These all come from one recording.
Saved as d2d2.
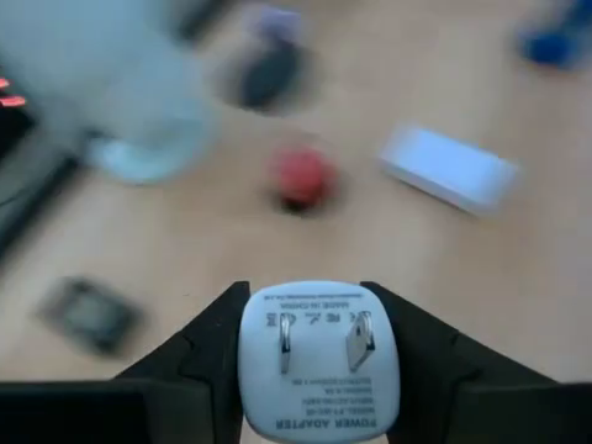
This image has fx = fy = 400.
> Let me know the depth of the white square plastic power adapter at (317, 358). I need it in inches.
About 2.9 inches from the camera.
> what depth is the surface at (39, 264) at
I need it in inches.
Maybe 11.5 inches.
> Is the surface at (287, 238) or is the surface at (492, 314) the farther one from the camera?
The surface at (287, 238), it's more distant.
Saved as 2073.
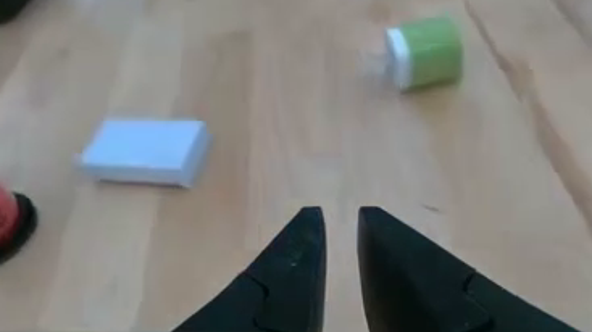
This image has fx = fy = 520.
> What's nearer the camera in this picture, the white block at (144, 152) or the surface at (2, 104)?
The closer one is the white block at (144, 152).
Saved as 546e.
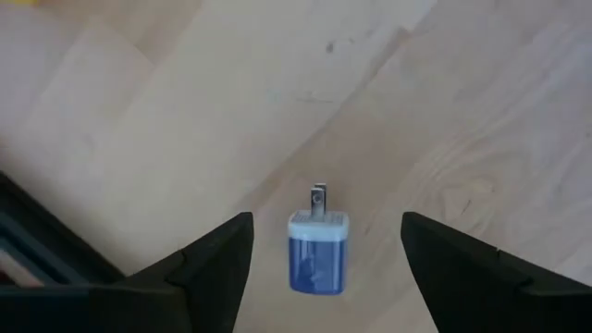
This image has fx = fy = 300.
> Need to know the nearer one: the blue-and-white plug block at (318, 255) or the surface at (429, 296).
That's the surface at (429, 296).
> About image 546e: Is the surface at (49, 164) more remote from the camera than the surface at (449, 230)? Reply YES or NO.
YES.
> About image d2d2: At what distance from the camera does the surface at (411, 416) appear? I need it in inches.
Roughly 3.0 inches.
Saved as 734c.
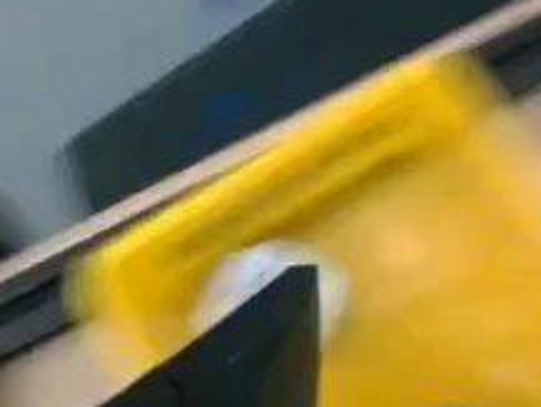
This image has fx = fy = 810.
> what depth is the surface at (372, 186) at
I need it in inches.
It's 9.9 inches away.
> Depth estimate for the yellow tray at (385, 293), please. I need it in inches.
9.8 inches or so.
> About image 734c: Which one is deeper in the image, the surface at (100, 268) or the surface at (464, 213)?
The surface at (464, 213) is the more distant one.
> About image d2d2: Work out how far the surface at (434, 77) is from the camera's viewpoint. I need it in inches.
It's about 11.8 inches away.
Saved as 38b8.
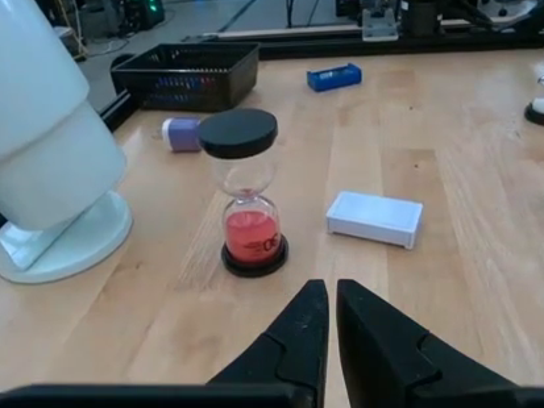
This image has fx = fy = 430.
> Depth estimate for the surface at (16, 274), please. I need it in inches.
Somewhere near 11.5 inches.
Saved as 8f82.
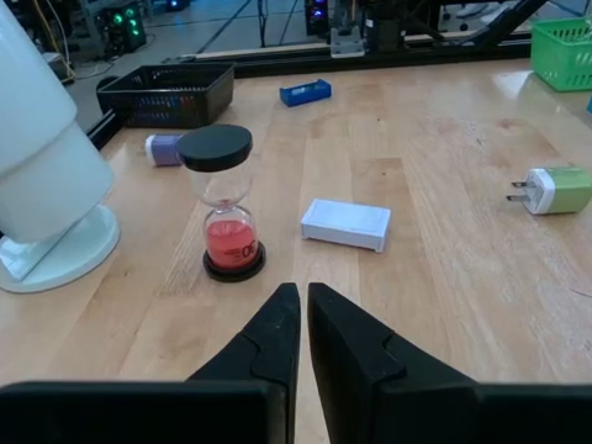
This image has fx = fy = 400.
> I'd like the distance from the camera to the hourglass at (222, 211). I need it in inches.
The hourglass at (222, 211) sits about 10.4 inches away.
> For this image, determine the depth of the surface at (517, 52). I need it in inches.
Its depth is about 23.5 inches.
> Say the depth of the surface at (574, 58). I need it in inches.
I'd say 18.4 inches.
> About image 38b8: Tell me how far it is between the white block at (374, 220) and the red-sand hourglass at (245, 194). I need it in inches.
Roughly 3.6 inches in a straight line.
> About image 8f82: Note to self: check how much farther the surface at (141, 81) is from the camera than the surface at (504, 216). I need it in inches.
Something like 9.5 inches.
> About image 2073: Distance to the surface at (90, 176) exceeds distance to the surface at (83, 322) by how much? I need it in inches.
2.4 inches.
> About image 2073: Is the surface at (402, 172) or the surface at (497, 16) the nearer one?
That's the surface at (402, 172).
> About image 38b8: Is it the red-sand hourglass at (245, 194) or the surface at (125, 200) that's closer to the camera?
Closer: the red-sand hourglass at (245, 194)
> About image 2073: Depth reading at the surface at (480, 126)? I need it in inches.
9.9 inches, roughly.
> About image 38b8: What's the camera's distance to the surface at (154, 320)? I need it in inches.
It's roughly 10.1 inches from the lens.
